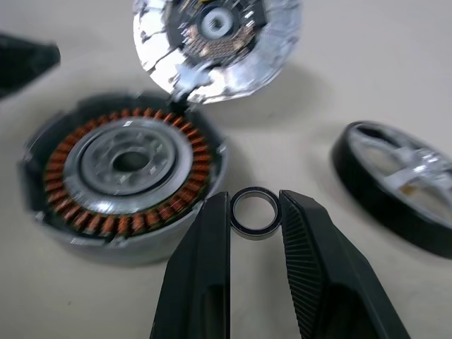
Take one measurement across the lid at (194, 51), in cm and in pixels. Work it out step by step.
Real size ≈ 8.4 cm
Opposite edges: (137, 51), (291, 51)
Size in pixels = 291 − 137 = 154 px
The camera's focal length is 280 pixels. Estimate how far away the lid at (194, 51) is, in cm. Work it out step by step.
Distance = focal length × real size ÷ size in pixels = 280 × 8.4 ÷ 154 = 15.3 cm
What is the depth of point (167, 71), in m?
0.153
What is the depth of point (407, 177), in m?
0.127
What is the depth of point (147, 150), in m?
0.138
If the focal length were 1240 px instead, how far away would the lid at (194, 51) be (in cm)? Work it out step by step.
Distance = focal length × real size ÷ size in pixels = 1240 × 8.4 ÷ 154 = 67.6 cm
